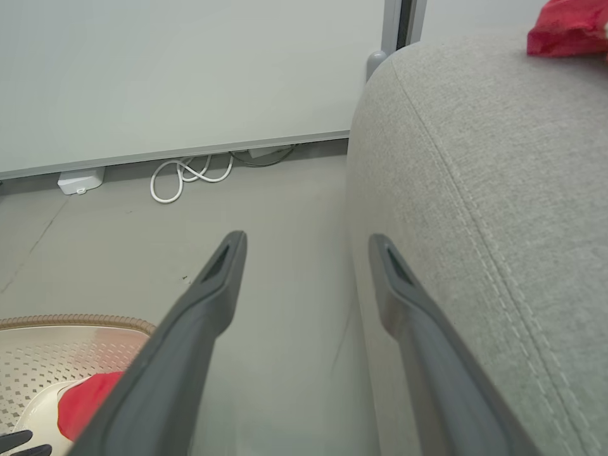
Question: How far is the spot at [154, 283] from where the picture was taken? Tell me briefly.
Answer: 54.9 centimeters.

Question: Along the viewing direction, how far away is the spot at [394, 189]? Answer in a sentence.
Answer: The depth is 22.3 centimeters.

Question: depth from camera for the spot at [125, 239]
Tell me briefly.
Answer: Depth: 62.6 centimeters.

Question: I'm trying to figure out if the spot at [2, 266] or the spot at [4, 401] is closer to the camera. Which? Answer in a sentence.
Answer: That's the spot at [4, 401].

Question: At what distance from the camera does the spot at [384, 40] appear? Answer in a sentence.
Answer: That's 55.4 centimeters.

